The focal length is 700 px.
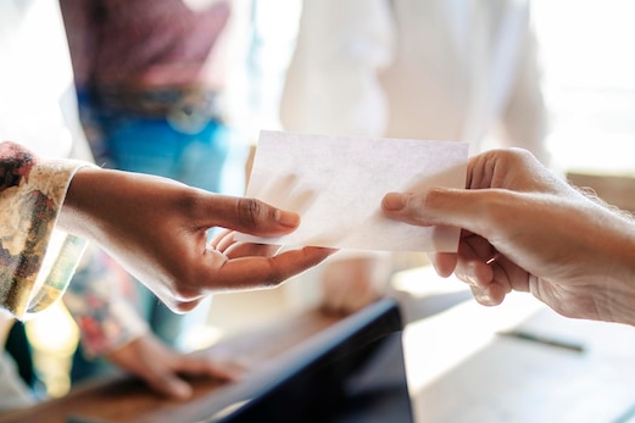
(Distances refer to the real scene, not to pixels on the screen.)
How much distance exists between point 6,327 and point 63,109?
34cm

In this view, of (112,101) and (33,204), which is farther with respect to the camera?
(112,101)

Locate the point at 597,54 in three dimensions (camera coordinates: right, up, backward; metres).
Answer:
(1.07, 0.60, -2.65)

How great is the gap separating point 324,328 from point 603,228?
61 cm

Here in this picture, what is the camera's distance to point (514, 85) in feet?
5.40

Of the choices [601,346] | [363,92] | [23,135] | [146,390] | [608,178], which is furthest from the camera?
[608,178]

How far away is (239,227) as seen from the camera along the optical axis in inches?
21.8

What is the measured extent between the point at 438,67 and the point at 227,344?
0.83 metres

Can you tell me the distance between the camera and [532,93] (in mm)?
1626

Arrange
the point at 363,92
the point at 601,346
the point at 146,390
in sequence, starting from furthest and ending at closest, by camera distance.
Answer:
the point at 363,92, the point at 601,346, the point at 146,390

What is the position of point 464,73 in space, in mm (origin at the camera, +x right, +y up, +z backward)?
(329, 308, -1556)

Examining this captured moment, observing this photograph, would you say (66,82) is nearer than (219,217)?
No

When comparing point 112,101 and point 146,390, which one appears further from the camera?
point 112,101

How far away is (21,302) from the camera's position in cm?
60

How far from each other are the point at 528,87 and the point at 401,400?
108 cm

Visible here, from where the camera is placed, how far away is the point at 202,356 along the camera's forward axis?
0.96m

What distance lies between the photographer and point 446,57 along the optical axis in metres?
1.55

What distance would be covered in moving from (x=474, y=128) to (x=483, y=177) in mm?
865

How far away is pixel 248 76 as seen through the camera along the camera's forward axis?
1419 mm

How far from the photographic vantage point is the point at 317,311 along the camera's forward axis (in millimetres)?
1213

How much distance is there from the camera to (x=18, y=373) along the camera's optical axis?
139 cm

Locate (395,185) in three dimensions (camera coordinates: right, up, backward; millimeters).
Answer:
(65, 21, -584)

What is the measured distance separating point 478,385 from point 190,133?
0.66m
